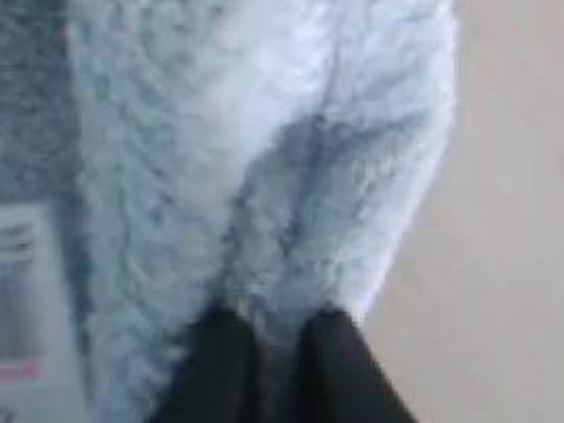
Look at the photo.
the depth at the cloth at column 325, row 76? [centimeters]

11.8 centimeters

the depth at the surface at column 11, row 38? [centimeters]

12.2 centimeters

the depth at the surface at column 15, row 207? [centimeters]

12.4 centimeters

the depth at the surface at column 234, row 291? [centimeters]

11.7 centimeters

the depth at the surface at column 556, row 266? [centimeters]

13.5 centimeters

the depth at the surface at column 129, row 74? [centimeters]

11.6 centimeters

